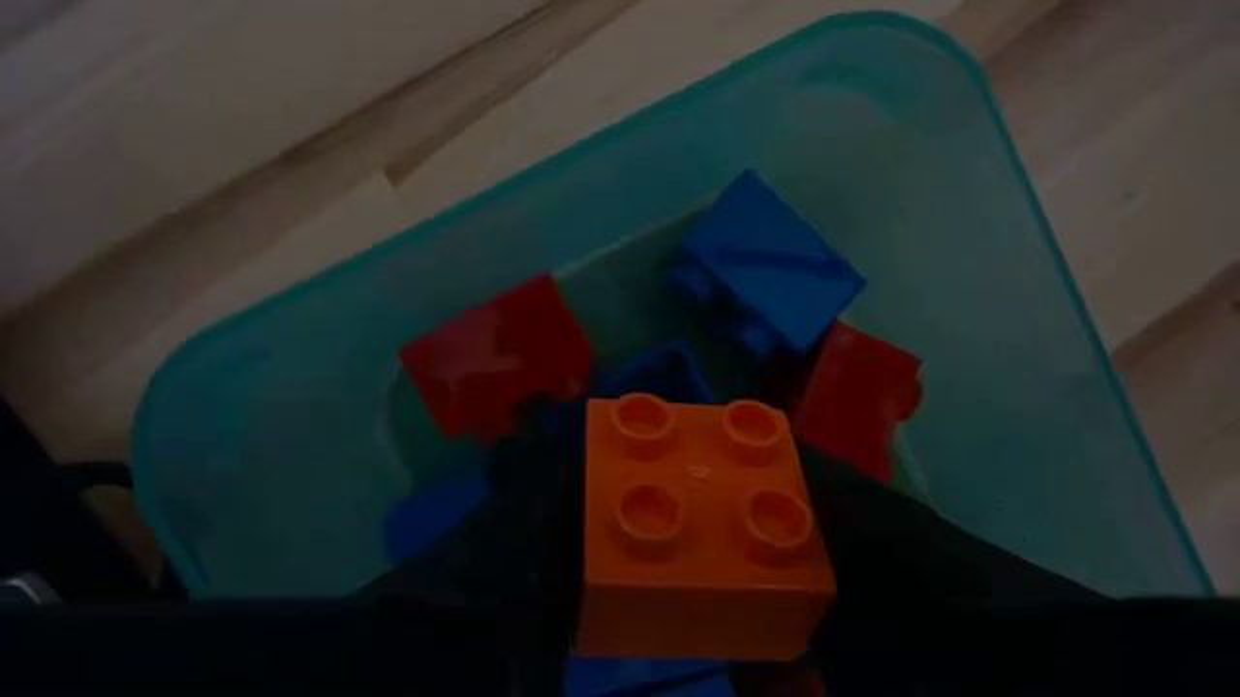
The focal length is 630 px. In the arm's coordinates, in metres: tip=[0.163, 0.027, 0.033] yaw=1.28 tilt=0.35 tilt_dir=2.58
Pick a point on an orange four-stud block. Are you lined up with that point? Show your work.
Orange four-stud block: at (702, 508)
Going straight down, the gripper lands at: (682, 463)
Offset right in the picture ~ -0.003 m
Offset up in the picture ~ -0.001 m
Picture right, in the arm's axes = (cos(yaw), sin(yaw)) = (cos(1.28), sin(1.28)) = (0.287, 0.958)
Picture up, in the arm's axes = (-sin(yaw), cos(yaw)) = (-0.958, 0.287)
Move = offset right * picture right + offset up * picture up = -0.003 * (0.287, 0.958) + (-0.001) * (-0.958, 0.287) = (0.000, -0.003) m
New position = tip + move = (0.163, 0.027) + (0.000, -0.003) = (0.163, 0.024) m
Length of the move = sqrt(0.000**2 + (-0.003)**2) = 0.003 m
Lined up (within 0.02 m)? 0.003 < 0.02, so yes
